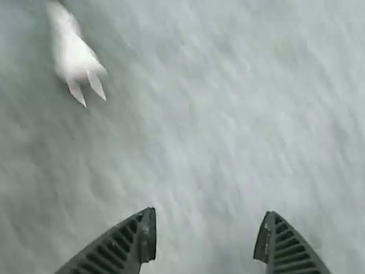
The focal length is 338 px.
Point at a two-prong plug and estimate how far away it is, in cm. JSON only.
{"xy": [74, 57], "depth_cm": 22.1}
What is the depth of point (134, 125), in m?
0.22
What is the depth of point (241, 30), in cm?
24.5
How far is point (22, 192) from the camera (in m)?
0.20
